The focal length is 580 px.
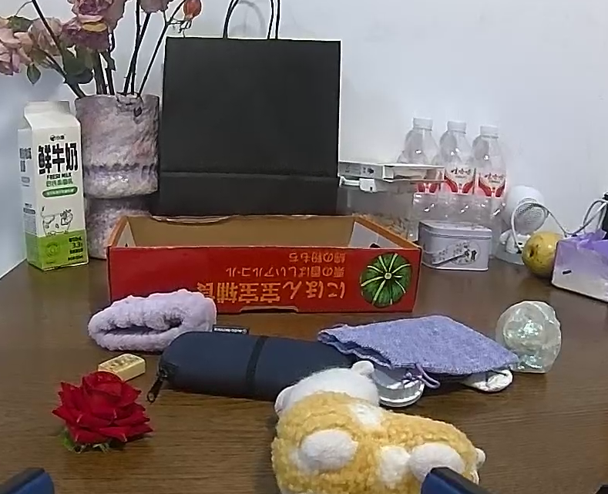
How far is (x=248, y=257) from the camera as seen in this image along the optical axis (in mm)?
566

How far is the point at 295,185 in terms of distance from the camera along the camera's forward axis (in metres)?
0.821

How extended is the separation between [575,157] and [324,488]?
94.7 cm

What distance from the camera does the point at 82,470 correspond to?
28.8 cm

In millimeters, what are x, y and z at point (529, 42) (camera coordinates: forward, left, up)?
(942, -409, 378)

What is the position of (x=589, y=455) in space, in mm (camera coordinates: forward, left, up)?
(332, -194, -130)

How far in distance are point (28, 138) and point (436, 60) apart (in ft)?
2.140

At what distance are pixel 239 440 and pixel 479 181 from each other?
718 mm

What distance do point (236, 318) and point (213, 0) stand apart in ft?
1.842

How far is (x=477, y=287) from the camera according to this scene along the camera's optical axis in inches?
30.11

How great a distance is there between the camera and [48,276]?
706 mm

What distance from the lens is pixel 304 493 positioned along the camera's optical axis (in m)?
0.251

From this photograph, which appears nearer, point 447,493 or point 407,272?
point 447,493

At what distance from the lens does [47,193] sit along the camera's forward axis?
2.356ft

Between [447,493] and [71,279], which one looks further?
[71,279]

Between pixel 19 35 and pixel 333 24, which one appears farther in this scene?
pixel 333 24

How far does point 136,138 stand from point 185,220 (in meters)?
0.138

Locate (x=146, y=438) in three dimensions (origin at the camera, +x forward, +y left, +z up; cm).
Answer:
(33.0, 9.6, -11.7)

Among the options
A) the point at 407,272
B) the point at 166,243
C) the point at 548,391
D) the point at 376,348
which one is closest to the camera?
the point at 376,348

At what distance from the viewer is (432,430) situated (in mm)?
256

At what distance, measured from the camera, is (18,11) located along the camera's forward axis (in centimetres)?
80.4

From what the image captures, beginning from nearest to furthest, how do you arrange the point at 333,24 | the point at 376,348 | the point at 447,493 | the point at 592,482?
the point at 447,493 < the point at 592,482 < the point at 376,348 < the point at 333,24

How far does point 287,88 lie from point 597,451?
24.50 inches
